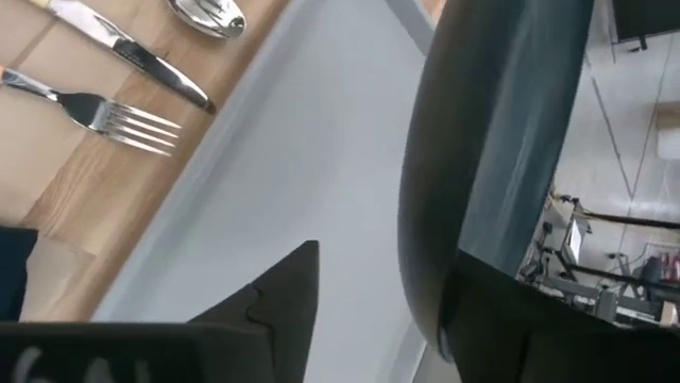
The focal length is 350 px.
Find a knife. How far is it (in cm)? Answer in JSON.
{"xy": [102, 32], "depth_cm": 21.4}
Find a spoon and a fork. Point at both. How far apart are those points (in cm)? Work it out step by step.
Spoon: pixel (214, 16), depth ≈ 24.4 cm
Fork: pixel (125, 123), depth ≈ 22.8 cm
Difference across the image ≈ 9.6 cm
Depth difference = 24.4 - 22.8 = 1.6 cm
Total distance = sqrt(difference across the image^2 + depth difference^2) = sqrt(9.6^2 + 1.6^2) = 9.7 cm
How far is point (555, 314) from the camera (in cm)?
6.2
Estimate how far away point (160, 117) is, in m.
0.242
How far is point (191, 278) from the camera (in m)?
0.262
